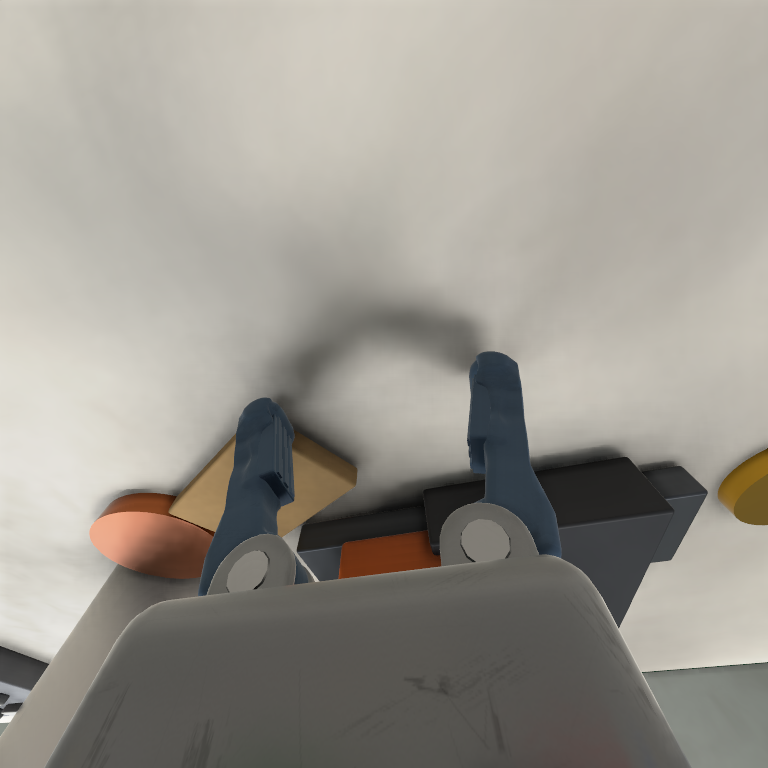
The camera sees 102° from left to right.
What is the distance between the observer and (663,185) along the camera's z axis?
0.10 meters

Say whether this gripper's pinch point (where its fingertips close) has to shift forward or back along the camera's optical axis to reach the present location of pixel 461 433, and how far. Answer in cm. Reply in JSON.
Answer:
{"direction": "forward", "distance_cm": 2.9}

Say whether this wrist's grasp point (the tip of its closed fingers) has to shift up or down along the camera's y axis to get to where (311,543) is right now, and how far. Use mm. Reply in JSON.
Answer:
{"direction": "down", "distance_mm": 89}

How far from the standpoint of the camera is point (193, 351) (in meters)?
0.12

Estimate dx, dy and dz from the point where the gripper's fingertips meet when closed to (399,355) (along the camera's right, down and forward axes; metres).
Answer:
(0.010, -0.017, 0.004)

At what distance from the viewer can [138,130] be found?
8.6 centimetres

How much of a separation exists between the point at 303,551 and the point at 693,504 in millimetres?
209

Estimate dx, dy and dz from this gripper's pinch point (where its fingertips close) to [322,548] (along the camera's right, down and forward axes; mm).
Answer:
(-32, 90, 54)

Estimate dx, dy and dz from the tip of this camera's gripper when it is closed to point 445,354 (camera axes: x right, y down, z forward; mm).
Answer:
(29, -17, 4)

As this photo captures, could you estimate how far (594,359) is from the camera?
0.423 feet

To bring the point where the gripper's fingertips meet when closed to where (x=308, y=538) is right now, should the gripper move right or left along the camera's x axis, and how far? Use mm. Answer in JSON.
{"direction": "left", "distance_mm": 42}

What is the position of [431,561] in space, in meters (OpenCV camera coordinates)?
(0.023, 0.088, 0.151)

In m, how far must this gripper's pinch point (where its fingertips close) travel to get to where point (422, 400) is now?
0.03

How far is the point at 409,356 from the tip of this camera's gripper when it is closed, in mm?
22

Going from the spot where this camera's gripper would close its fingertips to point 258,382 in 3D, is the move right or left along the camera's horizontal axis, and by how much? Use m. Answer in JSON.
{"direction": "left", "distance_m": 0.052}

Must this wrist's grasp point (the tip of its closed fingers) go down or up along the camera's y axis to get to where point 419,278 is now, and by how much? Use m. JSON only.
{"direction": "up", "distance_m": 0.043}

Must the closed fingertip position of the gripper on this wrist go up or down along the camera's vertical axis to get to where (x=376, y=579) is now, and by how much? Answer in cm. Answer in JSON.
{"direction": "down", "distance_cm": 2.4}

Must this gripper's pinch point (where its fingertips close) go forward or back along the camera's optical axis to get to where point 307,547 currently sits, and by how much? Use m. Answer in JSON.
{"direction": "forward", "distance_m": 0.056}
